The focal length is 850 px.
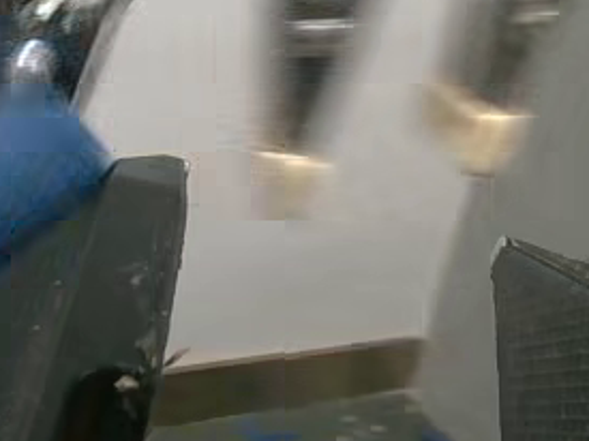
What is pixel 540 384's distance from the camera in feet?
0.293

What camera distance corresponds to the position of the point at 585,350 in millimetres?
83

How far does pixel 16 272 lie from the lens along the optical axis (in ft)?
0.234

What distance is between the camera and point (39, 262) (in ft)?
0.237

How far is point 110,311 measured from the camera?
0.068 m

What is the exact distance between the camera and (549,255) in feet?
0.332
